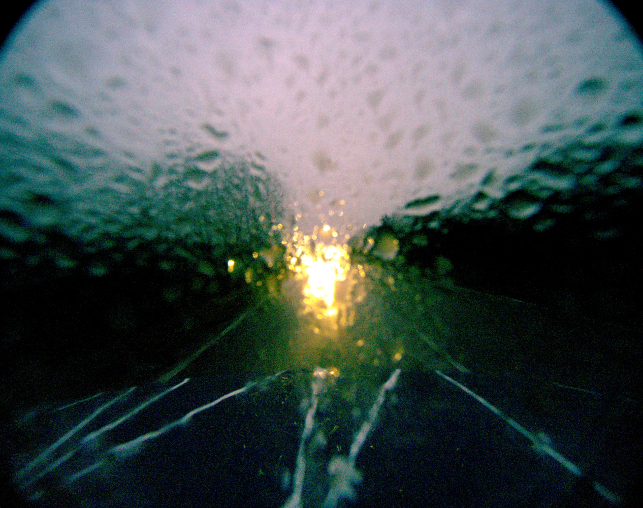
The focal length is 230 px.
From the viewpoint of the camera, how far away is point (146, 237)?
21.6 meters

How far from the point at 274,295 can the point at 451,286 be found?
815 centimetres

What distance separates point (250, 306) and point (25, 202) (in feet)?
76.5

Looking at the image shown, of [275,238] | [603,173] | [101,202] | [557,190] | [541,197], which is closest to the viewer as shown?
[603,173]

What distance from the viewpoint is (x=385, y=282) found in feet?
41.4

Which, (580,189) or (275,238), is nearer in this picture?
(580,189)

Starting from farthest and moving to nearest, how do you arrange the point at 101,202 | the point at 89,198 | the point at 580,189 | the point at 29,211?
the point at 101,202, the point at 89,198, the point at 29,211, the point at 580,189

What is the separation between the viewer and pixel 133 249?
21.6 metres

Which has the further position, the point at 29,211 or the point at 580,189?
the point at 29,211

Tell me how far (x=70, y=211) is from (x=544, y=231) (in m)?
34.0

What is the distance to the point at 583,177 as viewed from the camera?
30.6ft

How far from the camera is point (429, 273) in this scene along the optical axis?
17.6 meters

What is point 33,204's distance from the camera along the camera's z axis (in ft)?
59.3

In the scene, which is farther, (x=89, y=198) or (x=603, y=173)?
(x=89, y=198)

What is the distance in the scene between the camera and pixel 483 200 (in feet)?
51.9

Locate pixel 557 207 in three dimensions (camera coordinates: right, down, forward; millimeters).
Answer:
(12101, -2539, 11623)

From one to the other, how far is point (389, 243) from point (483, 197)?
19970 millimetres

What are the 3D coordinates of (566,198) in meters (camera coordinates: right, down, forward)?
(12.90, -3.08, 11.95)

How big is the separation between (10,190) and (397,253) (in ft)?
128

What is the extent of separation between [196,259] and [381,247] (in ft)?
96.1

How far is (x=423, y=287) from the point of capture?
10.7 metres

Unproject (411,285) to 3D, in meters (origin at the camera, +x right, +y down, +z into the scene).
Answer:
(4.50, 1.45, 11.45)

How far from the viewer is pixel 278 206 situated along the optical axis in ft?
115
